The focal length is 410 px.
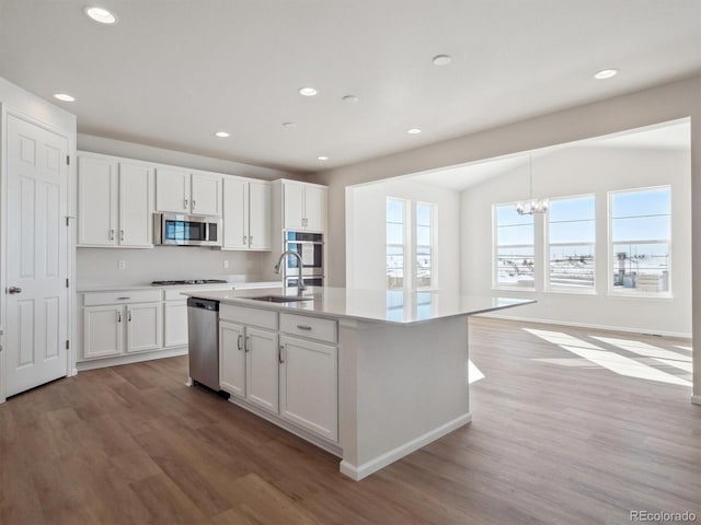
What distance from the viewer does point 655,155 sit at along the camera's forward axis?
6254mm

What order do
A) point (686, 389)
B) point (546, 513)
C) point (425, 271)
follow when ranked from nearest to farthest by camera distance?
point (546, 513) → point (686, 389) → point (425, 271)

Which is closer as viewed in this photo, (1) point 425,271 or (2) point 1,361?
(2) point 1,361

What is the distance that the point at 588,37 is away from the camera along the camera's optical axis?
2.70 meters

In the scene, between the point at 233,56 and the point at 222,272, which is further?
the point at 222,272

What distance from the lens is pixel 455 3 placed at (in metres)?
2.35

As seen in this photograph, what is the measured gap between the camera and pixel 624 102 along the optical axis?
3.58 m

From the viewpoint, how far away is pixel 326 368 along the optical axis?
2.30m

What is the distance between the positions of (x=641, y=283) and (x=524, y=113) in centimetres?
433

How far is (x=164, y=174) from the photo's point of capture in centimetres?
496

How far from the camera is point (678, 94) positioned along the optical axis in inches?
130

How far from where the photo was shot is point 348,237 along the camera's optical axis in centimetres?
632

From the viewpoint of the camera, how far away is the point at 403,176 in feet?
18.2

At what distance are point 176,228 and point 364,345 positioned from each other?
3731mm

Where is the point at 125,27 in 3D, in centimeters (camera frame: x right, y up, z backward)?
(-143, 149, -258)

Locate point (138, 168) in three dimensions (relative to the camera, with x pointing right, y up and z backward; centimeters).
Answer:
(-249, 110, -476)

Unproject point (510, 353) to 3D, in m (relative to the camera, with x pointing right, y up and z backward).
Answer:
(1.98, -1.13, -5.01)

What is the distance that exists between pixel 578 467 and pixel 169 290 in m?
4.31

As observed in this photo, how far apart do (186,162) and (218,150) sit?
52cm

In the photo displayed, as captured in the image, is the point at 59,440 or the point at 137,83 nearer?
the point at 59,440

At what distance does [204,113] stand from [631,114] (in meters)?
3.95

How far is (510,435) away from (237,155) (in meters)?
4.82

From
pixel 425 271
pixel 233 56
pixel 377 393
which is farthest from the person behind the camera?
pixel 425 271
